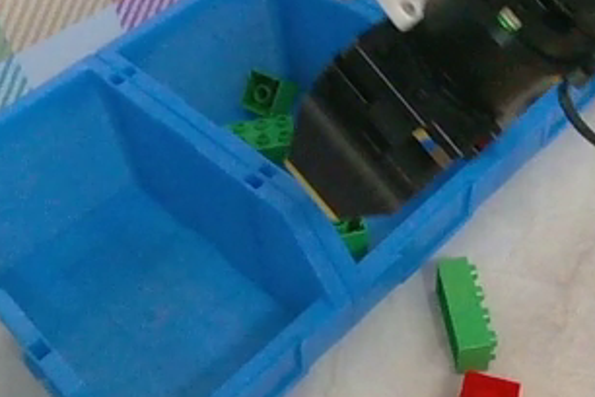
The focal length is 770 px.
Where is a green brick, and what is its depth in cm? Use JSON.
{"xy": [467, 314], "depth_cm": 45.2}
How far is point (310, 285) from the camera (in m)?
0.44
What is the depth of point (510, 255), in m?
0.51
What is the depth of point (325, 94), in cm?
30.9
